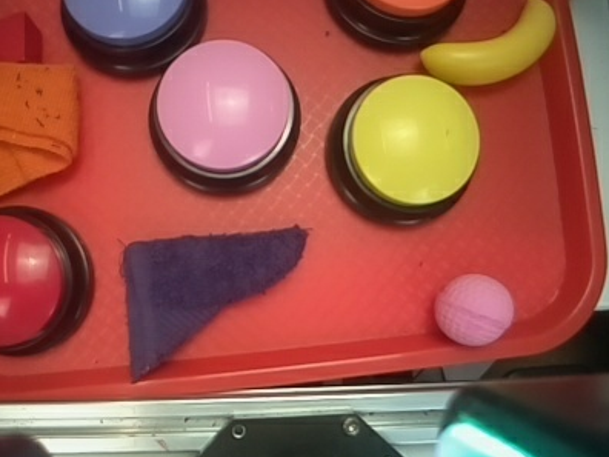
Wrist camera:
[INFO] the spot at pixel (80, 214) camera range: 292mm
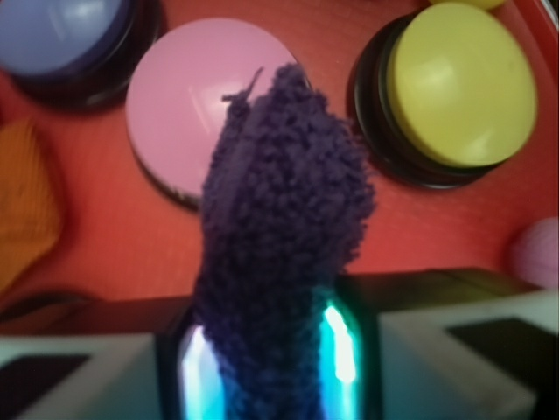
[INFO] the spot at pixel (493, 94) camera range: 109mm
